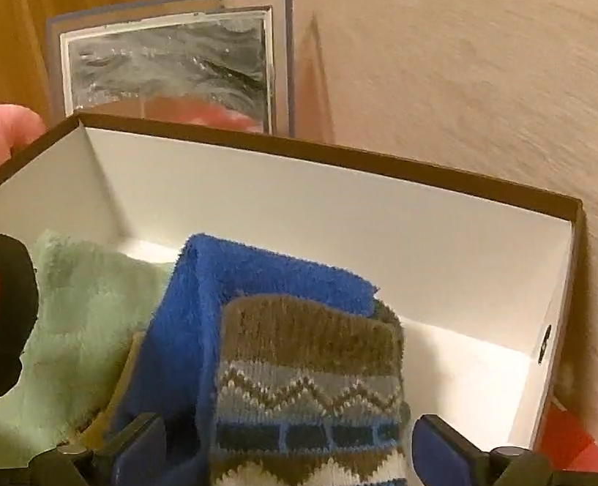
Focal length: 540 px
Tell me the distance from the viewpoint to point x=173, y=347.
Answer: Roughly 0.246 metres from the viewpoint.
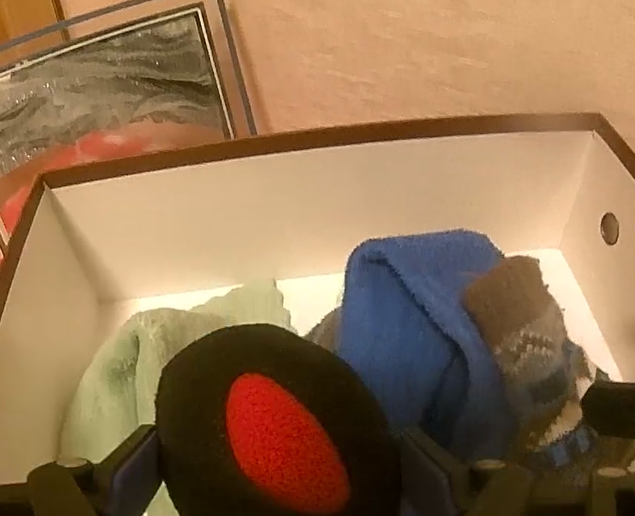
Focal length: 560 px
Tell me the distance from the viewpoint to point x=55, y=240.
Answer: Roughly 0.293 metres from the viewpoint.
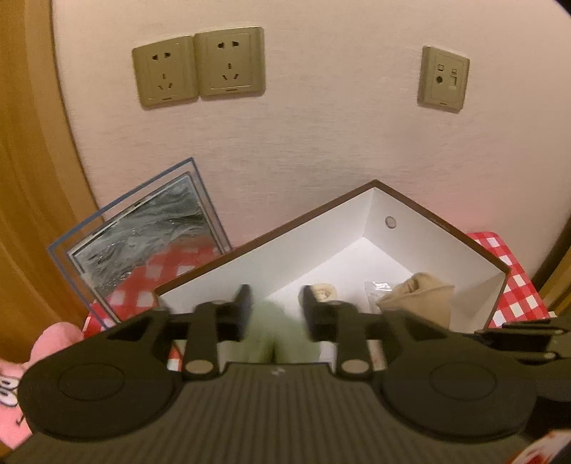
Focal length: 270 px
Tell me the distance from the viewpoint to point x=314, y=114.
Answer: Roughly 0.319 metres from the viewpoint.
